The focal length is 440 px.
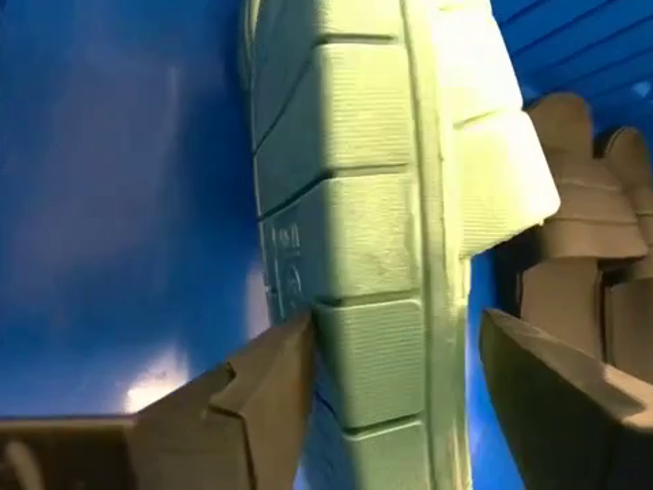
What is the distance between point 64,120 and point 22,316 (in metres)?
0.09

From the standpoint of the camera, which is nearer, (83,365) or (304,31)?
(304,31)

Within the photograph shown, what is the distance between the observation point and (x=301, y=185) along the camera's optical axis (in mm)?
107

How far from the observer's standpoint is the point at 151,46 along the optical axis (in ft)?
0.72

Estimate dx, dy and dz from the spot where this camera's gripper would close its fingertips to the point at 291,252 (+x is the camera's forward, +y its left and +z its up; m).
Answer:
(0.013, 0.027, 0.018)

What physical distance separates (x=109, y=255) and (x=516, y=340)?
18.2cm

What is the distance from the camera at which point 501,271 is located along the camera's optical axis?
284mm

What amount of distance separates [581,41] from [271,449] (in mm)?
325

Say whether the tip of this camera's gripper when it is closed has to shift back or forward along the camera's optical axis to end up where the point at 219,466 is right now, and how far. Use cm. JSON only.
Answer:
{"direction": "back", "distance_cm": 5.9}

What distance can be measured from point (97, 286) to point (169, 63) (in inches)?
4.42

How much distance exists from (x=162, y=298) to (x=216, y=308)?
2.5 centimetres

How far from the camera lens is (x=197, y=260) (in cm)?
22.1

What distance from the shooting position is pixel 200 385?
68 millimetres

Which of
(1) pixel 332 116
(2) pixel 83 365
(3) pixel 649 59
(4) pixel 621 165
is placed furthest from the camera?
(4) pixel 621 165

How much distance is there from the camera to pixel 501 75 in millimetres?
102

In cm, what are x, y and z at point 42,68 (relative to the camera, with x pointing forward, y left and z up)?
(20.0, 12.3, 7.7)

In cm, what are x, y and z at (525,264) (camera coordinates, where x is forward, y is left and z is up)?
(26.7, -12.5, -1.2)

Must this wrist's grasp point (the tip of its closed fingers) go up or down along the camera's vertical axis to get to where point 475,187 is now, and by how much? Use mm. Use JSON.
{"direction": "up", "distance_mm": 34}

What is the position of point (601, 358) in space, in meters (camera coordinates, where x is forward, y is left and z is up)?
(0.329, -0.217, -0.089)

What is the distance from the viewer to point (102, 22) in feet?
0.69

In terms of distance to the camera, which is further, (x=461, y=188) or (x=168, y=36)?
(x=168, y=36)

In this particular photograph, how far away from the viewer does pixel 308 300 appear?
0.11 meters

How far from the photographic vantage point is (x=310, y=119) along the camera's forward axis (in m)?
0.10

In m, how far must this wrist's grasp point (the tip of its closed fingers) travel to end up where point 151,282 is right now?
0.14

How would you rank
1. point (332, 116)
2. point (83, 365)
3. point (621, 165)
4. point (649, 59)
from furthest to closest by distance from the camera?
point (621, 165)
point (649, 59)
point (83, 365)
point (332, 116)

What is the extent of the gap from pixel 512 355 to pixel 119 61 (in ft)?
0.70

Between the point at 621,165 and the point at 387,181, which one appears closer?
the point at 387,181
